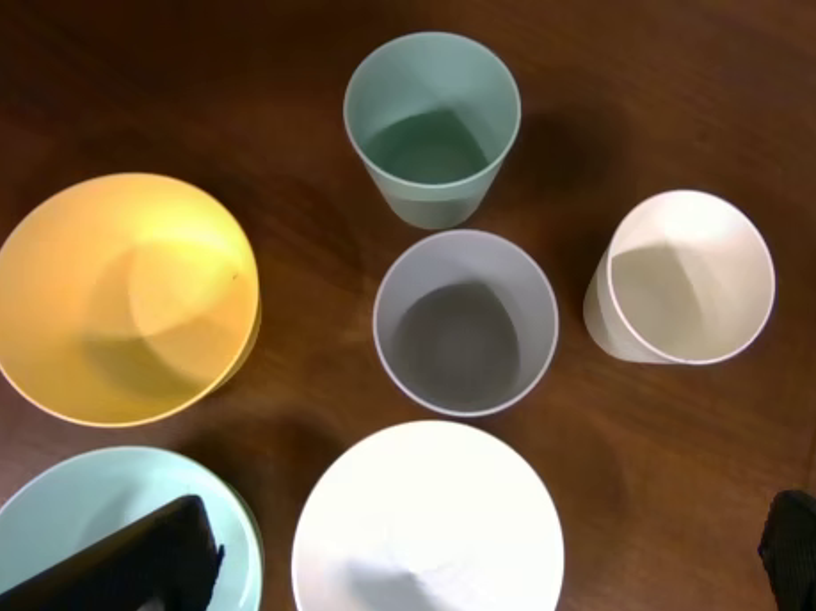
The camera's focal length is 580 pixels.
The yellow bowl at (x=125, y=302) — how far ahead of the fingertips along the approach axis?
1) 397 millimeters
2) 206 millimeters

2) 206 millimeters

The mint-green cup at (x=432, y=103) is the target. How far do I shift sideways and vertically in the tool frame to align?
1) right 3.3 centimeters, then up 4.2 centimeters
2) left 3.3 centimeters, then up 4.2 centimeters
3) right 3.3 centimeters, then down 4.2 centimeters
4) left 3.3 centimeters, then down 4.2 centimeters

2) left 3.3 centimeters, then up 4.2 centimeters

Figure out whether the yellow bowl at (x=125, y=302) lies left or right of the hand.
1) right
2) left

2) left

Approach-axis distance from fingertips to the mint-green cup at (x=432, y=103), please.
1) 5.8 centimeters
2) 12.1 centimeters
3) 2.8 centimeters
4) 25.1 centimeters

4) 25.1 centimeters

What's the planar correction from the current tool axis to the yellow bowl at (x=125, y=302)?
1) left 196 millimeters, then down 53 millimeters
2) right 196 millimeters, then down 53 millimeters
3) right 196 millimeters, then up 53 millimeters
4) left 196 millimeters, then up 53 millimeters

1) left 196 millimeters, then down 53 millimeters

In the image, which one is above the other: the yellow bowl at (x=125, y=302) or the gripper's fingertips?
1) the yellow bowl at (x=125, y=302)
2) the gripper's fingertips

1) the yellow bowl at (x=125, y=302)

